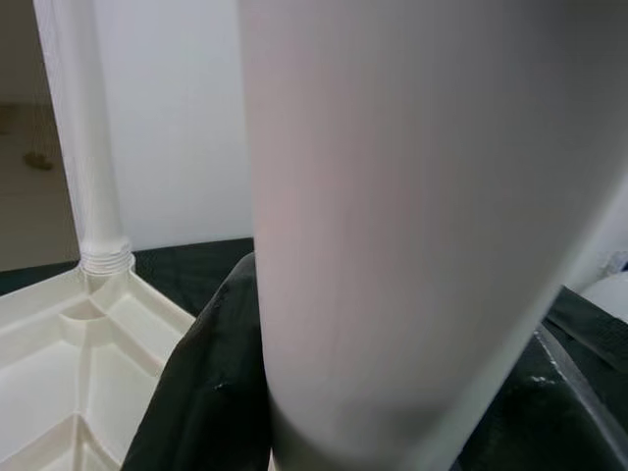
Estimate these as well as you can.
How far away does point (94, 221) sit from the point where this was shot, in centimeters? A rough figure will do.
Looks like 45 centimeters.
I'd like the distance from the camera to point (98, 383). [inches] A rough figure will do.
14 inches.
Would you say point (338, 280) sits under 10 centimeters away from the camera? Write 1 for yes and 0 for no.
1
